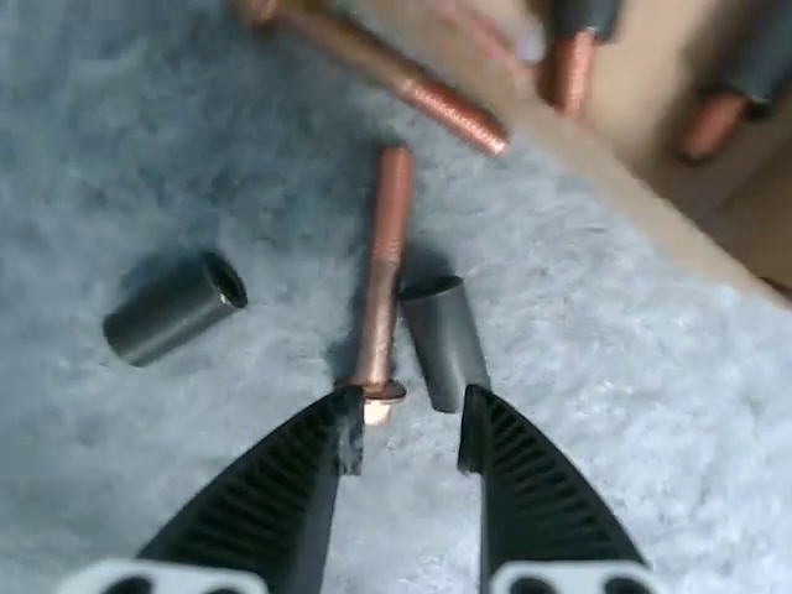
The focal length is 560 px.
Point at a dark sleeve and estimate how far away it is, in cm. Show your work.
Location: (444, 340)
Endpoints: (417, 353), (476, 334)
Size in pixels = √((476 − 417)² + (353 − 334)²) = 62 px
Physical size ≈ 1.7 cm
Distance from the camera = focal length × physical size ÷ size in pixels = 560 × 1.7 ÷ 62 = 15.4 cm
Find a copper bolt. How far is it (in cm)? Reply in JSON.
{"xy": [385, 274], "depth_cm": 15.1}
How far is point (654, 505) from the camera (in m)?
0.17
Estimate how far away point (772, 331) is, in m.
0.16
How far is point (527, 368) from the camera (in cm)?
16.4
